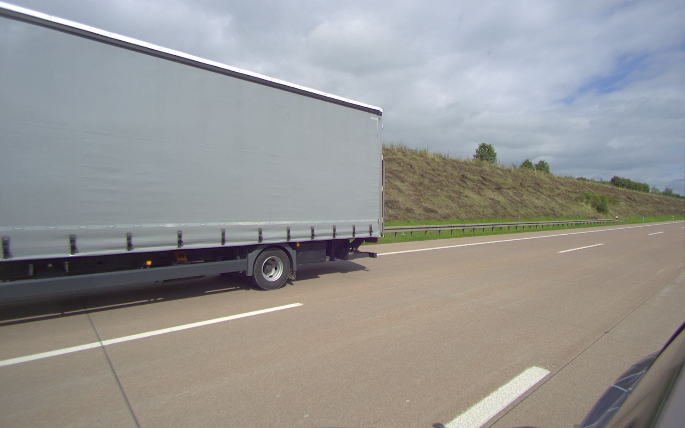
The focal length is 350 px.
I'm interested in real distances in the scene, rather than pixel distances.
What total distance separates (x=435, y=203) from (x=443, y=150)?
1921 cm

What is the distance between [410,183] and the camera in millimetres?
32522

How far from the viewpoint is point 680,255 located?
1204cm

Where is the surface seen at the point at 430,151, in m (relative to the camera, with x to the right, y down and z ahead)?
(12.01, -7.38, 46.02)

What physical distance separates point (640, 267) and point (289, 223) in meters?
9.41

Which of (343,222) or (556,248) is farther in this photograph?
(556,248)

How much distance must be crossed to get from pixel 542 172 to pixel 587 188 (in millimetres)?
12252

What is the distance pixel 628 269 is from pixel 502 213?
2897 cm

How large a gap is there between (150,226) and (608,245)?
60.1 feet

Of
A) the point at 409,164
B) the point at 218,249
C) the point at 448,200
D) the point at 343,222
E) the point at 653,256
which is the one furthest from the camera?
the point at 409,164

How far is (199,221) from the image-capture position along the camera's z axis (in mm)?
5704

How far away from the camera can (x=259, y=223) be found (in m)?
6.40

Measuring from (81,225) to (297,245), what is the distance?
3880 millimetres

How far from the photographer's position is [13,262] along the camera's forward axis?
3.09 m

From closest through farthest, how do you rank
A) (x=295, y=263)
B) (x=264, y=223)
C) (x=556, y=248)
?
1. (x=264, y=223)
2. (x=295, y=263)
3. (x=556, y=248)

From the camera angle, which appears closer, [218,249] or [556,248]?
[218,249]

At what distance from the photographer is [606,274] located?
843 centimetres

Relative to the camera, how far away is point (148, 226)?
17.2ft

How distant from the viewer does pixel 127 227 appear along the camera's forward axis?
505 centimetres

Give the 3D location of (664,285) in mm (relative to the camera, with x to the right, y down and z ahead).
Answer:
(6574, 1468, 7118)

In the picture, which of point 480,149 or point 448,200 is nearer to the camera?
point 448,200

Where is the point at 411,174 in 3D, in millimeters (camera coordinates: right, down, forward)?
(7426, -3431, 35520)

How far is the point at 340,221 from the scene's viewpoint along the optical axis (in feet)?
25.4
